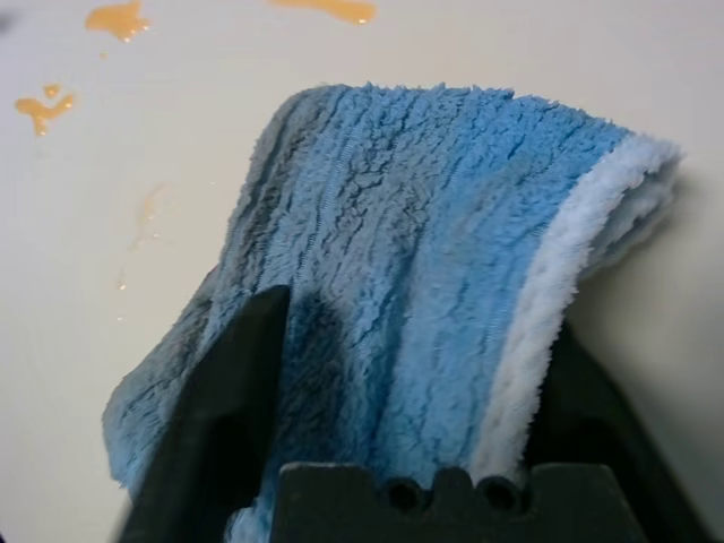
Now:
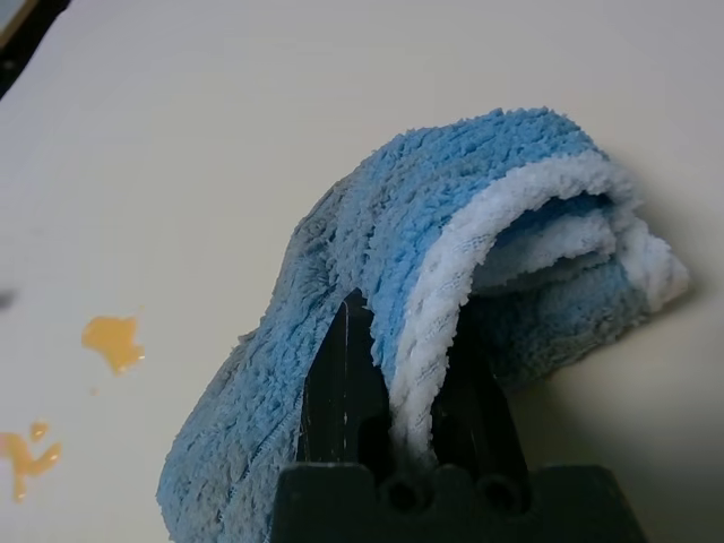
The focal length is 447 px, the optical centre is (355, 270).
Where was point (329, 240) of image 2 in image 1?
moved
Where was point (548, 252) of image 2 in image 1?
moved
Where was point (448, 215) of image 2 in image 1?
moved
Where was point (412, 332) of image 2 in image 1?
moved
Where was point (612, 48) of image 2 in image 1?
out of view
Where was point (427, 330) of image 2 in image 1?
moved
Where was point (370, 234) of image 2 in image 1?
moved
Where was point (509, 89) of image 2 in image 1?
out of view
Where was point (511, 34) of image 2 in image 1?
out of view
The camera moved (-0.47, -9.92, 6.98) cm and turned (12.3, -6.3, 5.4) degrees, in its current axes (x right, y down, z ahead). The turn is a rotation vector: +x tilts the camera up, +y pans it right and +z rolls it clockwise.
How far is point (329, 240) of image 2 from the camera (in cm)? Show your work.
Same point in image 1: it moved, so can't triangulate
Depth: about 12.9 cm
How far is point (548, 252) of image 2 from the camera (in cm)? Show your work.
Same point in image 1: it moved, so can't triangulate
Depth: about 10.1 cm
